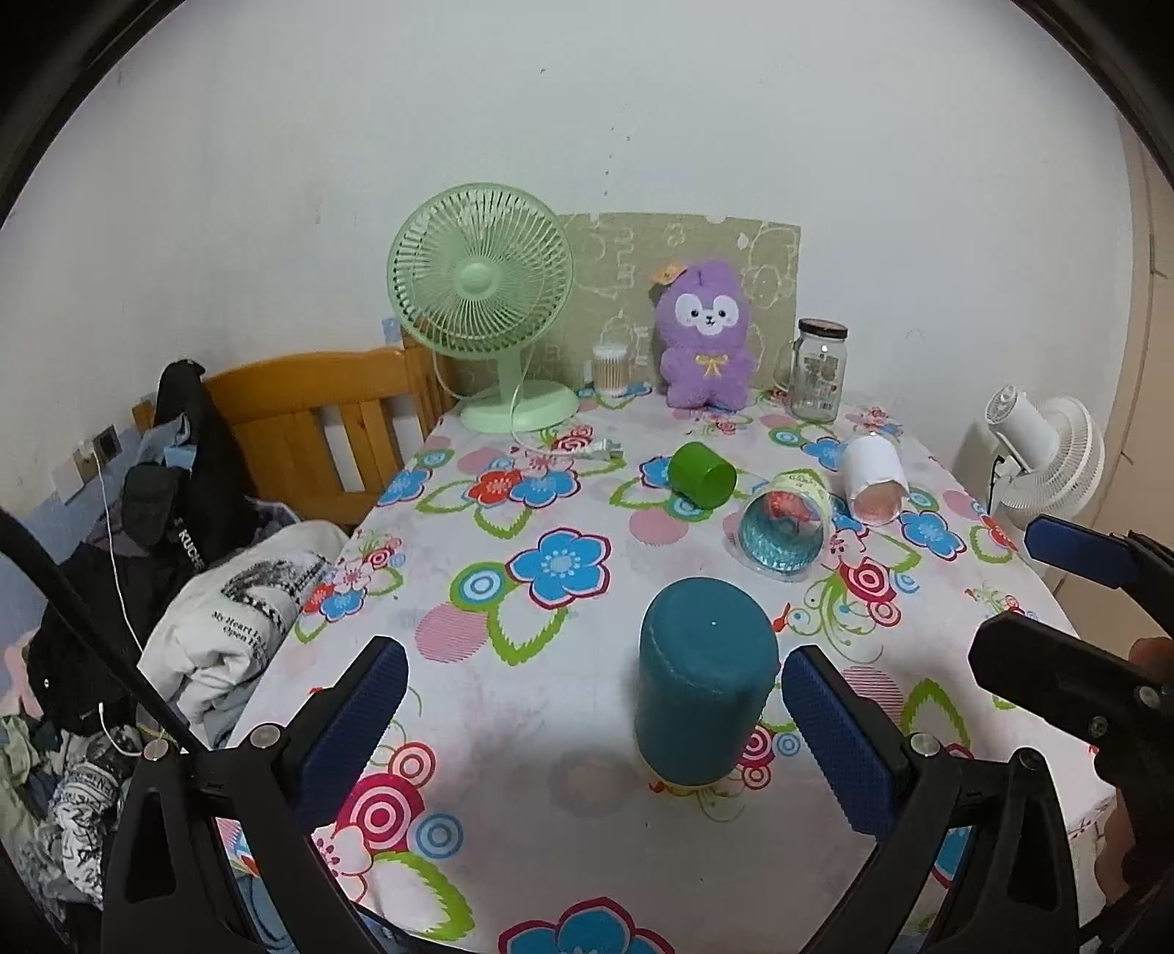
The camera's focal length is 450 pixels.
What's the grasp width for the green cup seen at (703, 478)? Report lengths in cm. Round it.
7 centimeters
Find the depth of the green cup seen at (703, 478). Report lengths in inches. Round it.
15 inches
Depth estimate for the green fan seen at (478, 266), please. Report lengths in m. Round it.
0.42 meters
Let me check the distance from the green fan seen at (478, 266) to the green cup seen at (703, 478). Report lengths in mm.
321 millimeters
